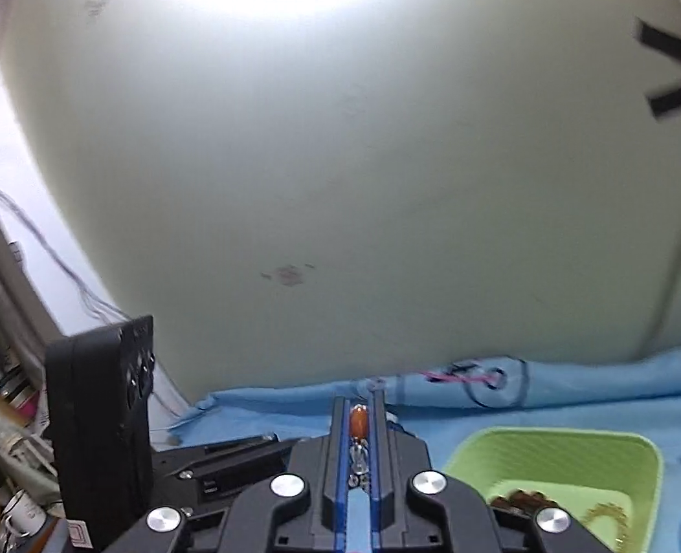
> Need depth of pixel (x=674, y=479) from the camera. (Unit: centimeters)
18.7 centimeters
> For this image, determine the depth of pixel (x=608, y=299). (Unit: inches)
11.5 inches
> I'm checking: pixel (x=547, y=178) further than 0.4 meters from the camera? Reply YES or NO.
NO
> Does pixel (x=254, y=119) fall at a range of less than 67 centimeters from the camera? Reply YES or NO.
YES
